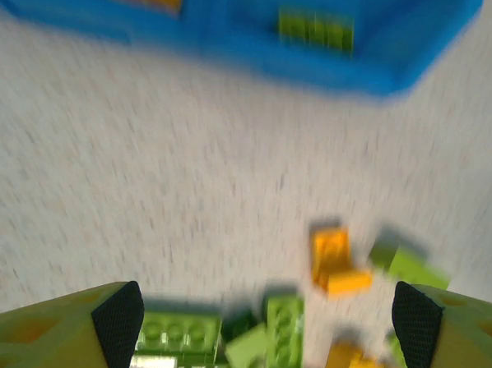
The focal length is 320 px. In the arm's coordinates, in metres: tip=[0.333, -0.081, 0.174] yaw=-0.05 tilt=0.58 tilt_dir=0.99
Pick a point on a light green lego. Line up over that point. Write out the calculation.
Light green lego: at (245, 351)
Going straight down, the gripper lands at: (201, 229)
Gap right in the picture ≈ 0.027 m
Gap up in the picture ≈ -0.084 m
Picture right, in the arm's axes = (cos(yaw), sin(yaw)) = (cos(-0.05), sin(-0.05)) = (0.999, -0.050)
Picture up, in the arm's axes = (-sin(yaw), cos(yaw)) = (0.050, 0.999)
Move = gap right × picture right + gap up × picture up = 0.027 × (0.999, -0.050) + (-0.084) × (0.050, 0.999) = (0.023, -0.085) m
Target = tip + move = (0.333, -0.081) + (0.023, -0.085) = (0.356, -0.166) m
Length of the move = √(0.023² + (-0.085)²) = 0.088 m
Already lined up (within 0.02 m)? 0.088 ≥ 0.02, so no
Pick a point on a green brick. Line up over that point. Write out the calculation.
Green brick: at (187, 338)
Going straight down, the gripper lands at: (201, 229)
Gap right in the picture ≈ -0.012 m
Gap up in the picture ≈ -0.080 m
Picture right, in the arm's axes = (cos(yaw), sin(yaw)) = (cos(-0.05), sin(-0.05)) = (0.999, -0.050)
Picture up, in the arm's axes = (-sin(yaw), cos(yaw)) = (0.050, 0.999)
Move = gap right × picture right + gap up × picture up = -0.012 × (0.999, -0.050) + (-0.080) × (0.050, 0.999) = (-0.016, -0.079) m
Target = tip + move = (0.333, -0.081) + (-0.016, -0.079) = (0.317, -0.160) m
Length of the move = √((-0.016)² + (-0.079)²) = 0.081 m
Already lined up (within 0.02 m)? 0.081 ≥ 0.02, so no
